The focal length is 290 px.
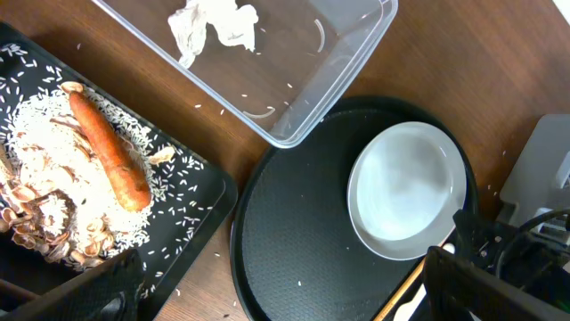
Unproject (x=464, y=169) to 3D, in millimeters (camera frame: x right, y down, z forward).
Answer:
(252, 12, 405)

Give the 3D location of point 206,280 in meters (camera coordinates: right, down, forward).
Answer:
(-0.094, 0.141, 0.340)

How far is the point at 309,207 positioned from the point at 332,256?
0.076 m

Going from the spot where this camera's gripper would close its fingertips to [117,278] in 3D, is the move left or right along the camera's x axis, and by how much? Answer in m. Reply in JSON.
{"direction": "left", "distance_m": 0.047}

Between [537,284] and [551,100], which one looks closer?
[537,284]

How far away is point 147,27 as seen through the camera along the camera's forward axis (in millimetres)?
297

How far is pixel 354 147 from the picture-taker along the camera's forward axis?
375 mm

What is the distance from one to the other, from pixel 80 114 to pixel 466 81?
490mm

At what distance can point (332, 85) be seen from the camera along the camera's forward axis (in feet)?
0.877

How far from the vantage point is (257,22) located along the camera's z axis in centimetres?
32.9

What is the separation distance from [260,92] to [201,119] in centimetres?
7.4

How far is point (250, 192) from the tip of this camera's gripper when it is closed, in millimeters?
248

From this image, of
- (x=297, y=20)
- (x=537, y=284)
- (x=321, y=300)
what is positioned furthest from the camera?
(x=321, y=300)

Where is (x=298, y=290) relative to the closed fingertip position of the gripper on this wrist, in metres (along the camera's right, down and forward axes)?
(0.018, 0.132, 0.276)

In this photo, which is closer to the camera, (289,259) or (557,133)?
(289,259)

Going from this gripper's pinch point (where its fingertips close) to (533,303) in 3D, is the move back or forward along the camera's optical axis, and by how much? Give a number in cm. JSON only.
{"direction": "back", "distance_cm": 3.6}

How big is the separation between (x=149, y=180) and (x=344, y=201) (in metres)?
0.235

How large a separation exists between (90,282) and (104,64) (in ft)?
0.946

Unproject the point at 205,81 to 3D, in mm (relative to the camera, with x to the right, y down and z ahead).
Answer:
(-88, -87, 317)

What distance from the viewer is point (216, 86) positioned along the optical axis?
32.2 centimetres

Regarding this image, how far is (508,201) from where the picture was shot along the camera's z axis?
17.30 inches

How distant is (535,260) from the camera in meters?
0.263

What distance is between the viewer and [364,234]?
0.385 m

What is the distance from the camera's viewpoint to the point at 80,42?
0.930 ft

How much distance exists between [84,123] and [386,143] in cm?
34.7

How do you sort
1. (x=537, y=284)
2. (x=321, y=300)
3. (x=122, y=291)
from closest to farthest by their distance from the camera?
(x=122, y=291)
(x=537, y=284)
(x=321, y=300)

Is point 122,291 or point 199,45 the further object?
point 199,45
